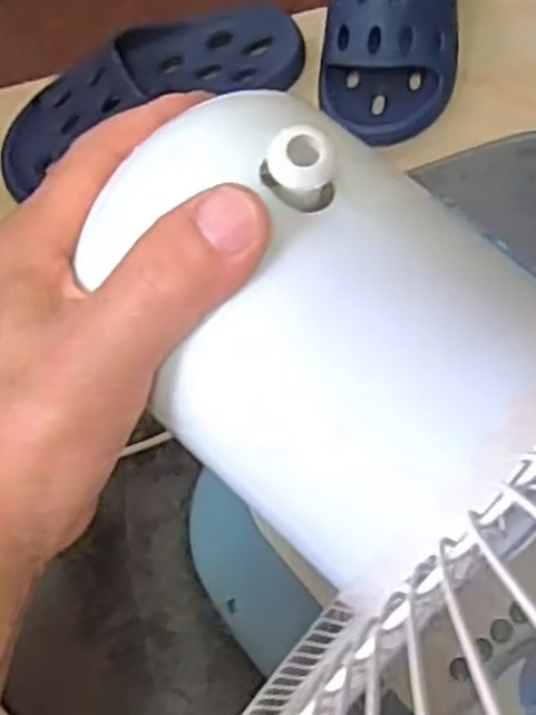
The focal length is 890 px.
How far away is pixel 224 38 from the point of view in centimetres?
77.7

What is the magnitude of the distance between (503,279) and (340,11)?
1.796 feet

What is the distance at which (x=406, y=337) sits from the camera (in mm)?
246

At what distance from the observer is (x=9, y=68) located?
2.722 ft

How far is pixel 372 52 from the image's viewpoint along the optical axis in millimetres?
724

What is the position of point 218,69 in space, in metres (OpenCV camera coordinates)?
(-0.040, -0.243, 0.755)

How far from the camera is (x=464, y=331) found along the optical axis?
9.71 inches

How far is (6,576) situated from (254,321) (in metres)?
0.098

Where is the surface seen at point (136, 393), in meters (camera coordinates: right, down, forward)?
(-0.035, 0.009, 0.242)

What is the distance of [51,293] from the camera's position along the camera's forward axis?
254 millimetres

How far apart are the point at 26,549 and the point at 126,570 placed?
42.9cm

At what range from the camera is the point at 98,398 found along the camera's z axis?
0.775 feet

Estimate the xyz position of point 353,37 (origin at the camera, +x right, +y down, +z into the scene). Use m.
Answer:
(0.071, -0.263, 0.725)

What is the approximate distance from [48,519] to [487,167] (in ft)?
1.906

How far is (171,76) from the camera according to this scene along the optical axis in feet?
2.531

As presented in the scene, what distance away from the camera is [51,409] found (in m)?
0.236

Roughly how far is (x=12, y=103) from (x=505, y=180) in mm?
424

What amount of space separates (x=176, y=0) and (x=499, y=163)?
32.6 cm
